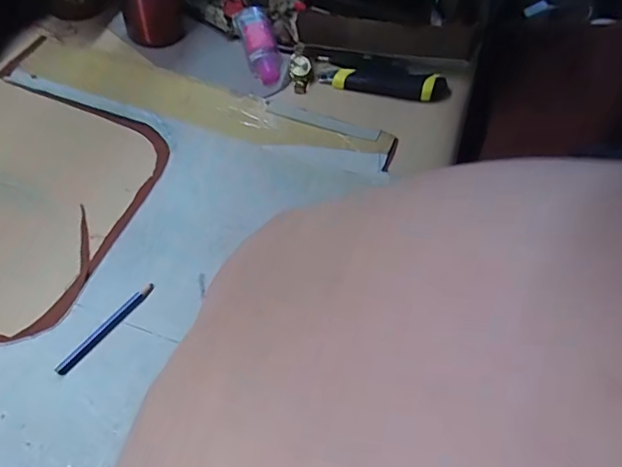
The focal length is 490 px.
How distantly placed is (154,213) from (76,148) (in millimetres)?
126

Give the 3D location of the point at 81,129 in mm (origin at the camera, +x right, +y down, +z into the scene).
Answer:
(-255, -115, 548)

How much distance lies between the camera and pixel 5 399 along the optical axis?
386mm

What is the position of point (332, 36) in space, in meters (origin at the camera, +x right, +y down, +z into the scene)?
(0.027, -0.246, 0.617)

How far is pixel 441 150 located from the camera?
703mm

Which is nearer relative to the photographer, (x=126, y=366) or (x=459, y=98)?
(x=126, y=366)

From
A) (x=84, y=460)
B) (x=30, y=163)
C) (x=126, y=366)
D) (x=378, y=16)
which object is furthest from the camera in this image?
(x=378, y=16)

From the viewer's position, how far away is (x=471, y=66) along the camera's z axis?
62.7 cm

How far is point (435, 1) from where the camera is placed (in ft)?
2.236

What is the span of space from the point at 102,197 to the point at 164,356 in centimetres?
19.1

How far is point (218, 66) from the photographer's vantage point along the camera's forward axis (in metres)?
0.628

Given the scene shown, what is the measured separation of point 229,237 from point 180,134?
0.144 m

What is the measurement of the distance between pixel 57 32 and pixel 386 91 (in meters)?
0.427

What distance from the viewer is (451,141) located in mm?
694

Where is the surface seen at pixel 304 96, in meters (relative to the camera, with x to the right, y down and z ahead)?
(-0.008, -0.167, 0.603)

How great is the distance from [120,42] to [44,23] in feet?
0.339

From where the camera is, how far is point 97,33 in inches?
25.49

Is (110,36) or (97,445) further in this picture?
(110,36)

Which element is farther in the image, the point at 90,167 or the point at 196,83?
the point at 196,83

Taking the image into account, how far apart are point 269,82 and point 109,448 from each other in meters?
0.437

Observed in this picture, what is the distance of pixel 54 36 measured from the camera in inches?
24.91

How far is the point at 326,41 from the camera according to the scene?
63.0 centimetres

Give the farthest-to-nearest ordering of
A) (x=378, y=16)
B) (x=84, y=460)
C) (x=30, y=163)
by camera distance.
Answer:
(x=378, y=16), (x=30, y=163), (x=84, y=460)
